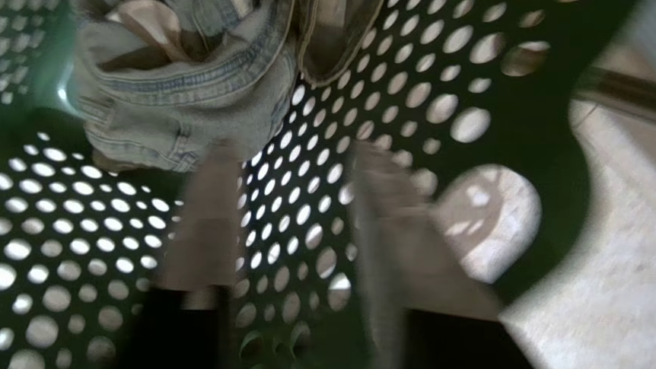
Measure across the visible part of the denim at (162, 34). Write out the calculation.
Physical span ≈ 19.2 cm
Opposite edges: (76, 40), (315, 26)
Apparent span = sqrt((315 - 76)^2 + (40 - 26)^2) = 239 px
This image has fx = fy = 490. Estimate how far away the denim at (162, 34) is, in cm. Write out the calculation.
Distance = focal length * physical span / apparent span = 490 * 19.2 / 239 = 39.4 cm
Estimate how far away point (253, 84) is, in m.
0.418
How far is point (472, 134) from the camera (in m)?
0.239
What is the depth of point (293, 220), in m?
0.352
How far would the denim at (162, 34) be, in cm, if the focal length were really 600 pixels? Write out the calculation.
Distance = focal length * physical span / apparent span = 600 * 19.2 / 239 = 48.2 cm
